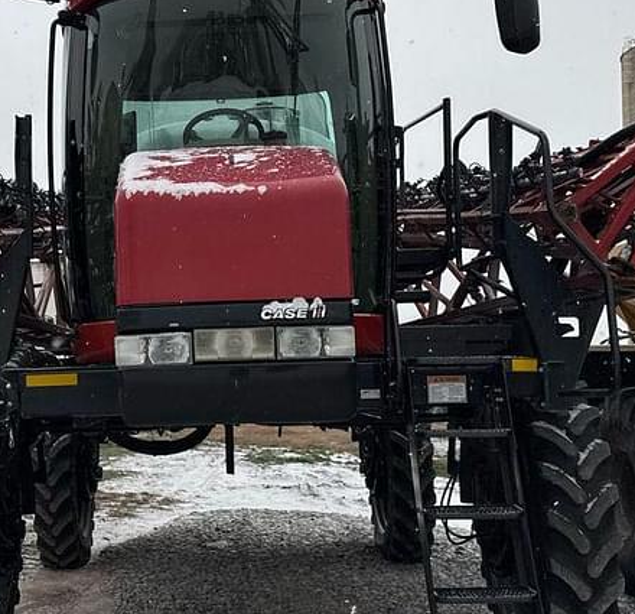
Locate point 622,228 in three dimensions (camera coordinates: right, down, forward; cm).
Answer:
(130, -33, 458)

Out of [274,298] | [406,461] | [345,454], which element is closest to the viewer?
[274,298]

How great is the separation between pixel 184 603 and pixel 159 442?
0.95m

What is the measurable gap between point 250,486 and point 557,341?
695 centimetres

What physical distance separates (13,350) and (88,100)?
1.16 metres

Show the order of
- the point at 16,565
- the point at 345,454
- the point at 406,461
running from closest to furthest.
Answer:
the point at 16,565 < the point at 406,461 < the point at 345,454

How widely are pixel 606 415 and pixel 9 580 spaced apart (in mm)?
3945

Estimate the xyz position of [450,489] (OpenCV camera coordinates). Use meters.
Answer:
(0.59, 0.81, 4.74)

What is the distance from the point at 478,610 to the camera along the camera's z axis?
5657mm

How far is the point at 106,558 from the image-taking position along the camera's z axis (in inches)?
292

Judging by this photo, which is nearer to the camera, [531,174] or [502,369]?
[502,369]

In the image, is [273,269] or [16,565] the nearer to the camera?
[273,269]

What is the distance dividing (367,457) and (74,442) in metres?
2.14

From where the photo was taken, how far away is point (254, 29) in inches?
183

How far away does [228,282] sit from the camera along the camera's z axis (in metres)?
4.00

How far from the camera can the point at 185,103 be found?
4.64 meters

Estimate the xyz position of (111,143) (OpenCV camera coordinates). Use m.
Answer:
(-0.91, -0.72, 4.65)

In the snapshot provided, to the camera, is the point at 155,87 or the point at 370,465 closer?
the point at 155,87

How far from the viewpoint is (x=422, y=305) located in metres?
7.22

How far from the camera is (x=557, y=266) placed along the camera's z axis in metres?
4.87

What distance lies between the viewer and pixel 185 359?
13.0 feet

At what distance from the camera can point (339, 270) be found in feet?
13.4

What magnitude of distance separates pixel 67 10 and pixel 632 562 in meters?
4.35
